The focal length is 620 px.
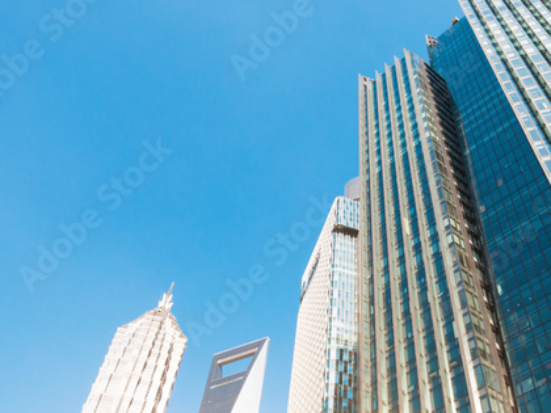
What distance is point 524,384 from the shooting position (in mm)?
52318

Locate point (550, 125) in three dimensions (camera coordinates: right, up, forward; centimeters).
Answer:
(3377, 1001, 7185)

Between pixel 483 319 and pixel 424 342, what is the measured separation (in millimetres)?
6939

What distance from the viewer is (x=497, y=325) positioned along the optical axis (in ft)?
200

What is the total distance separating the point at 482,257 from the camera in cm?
7016

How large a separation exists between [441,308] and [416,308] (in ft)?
15.6

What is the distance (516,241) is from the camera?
6510 cm

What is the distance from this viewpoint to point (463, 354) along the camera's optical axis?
189 ft

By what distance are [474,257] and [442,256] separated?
3.72 metres

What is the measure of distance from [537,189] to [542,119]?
11403mm

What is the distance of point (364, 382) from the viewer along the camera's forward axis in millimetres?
71000

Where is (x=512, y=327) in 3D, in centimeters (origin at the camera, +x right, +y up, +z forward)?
(2354, -1190, 5791)

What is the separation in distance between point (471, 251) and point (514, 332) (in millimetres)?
15100

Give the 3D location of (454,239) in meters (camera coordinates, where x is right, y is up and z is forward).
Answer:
(21.26, -3.83, 70.30)

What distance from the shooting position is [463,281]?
6462cm

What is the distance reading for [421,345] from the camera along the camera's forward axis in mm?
64334

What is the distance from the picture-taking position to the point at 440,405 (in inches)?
2239

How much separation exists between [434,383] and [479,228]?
22.8m
